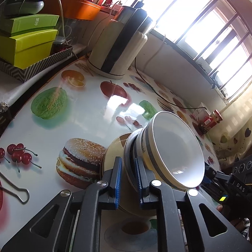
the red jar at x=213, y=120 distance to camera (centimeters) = 46
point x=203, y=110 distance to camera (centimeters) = 53
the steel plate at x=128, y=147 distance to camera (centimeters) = 15
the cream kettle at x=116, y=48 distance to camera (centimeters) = 24
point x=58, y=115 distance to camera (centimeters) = 20
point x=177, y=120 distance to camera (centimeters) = 18
